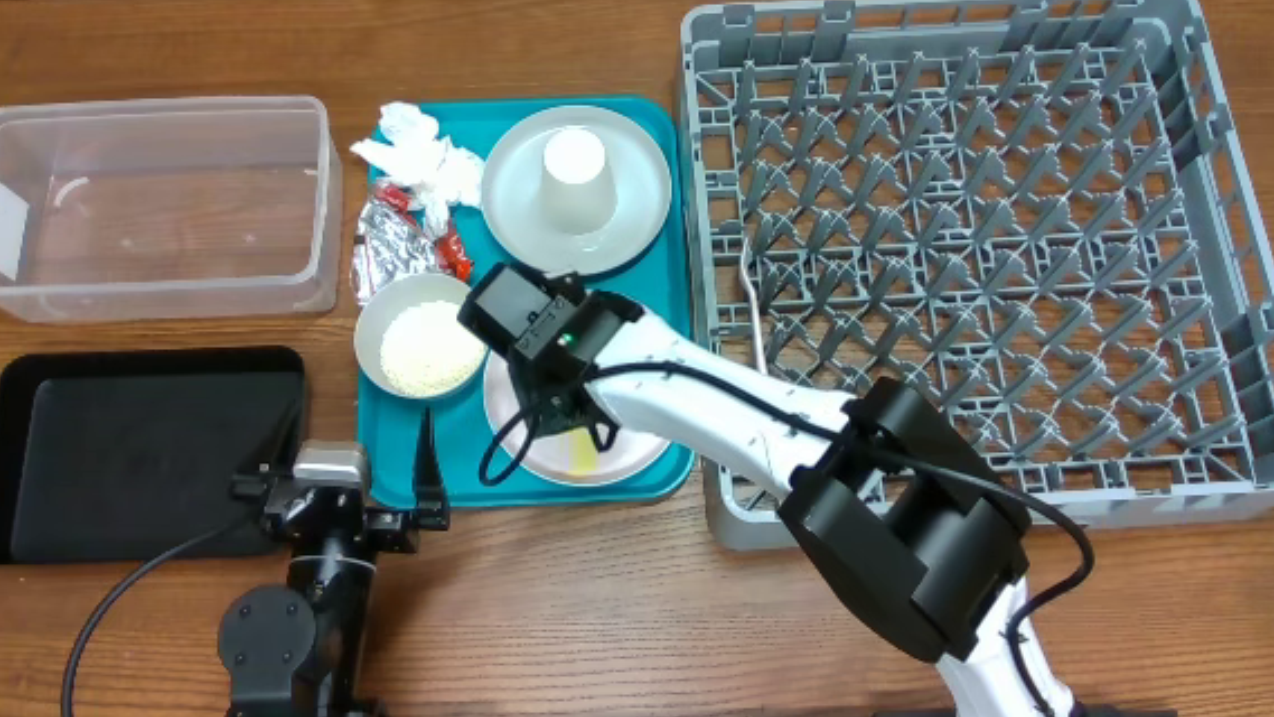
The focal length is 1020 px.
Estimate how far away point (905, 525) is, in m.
0.523
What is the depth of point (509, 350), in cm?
72.6
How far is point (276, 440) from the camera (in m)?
0.719
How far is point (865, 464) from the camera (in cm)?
52.8
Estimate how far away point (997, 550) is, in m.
0.517
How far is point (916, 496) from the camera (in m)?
0.533
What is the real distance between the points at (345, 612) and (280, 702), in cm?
10.1
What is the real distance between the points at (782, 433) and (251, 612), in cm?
32.6
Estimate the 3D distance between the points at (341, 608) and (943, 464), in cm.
40.0
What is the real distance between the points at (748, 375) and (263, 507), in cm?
34.8
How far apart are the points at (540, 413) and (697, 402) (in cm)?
27.7
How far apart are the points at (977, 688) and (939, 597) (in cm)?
12.0
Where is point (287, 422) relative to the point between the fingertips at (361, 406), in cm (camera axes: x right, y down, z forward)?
-4.9, 1.0, -1.8
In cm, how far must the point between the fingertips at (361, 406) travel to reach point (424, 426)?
5.5
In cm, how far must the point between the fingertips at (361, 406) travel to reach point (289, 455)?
6.3
